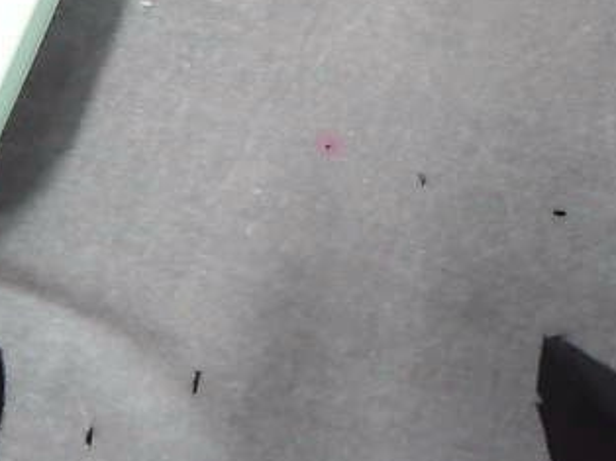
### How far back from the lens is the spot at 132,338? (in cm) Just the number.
29.4

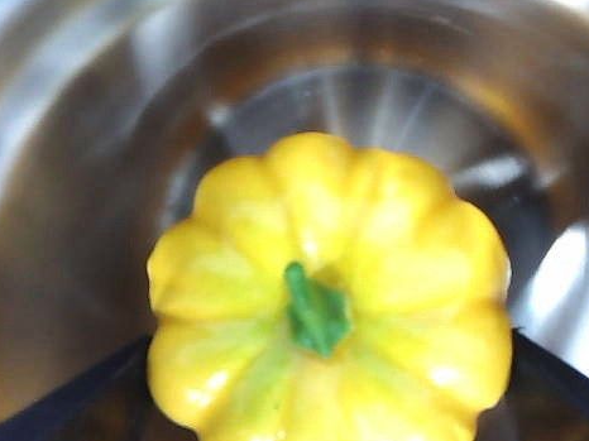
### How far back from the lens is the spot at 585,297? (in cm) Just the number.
17.1

